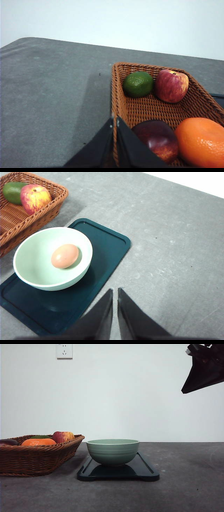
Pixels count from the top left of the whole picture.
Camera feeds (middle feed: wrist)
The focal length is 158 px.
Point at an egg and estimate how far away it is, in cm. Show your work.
Location: (64, 256)
Edges: (54, 266), (75, 246)
Apparent size = √((75 - 54)² + (266 - 246)²) = 29 px
Real size ≈ 5.7 cm
Depth = focal length × real size / apparent size = 158 × 5.7 / 29 = 31.1 cm
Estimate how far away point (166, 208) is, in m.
0.48
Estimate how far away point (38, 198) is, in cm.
36.5
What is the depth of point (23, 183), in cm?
41.1
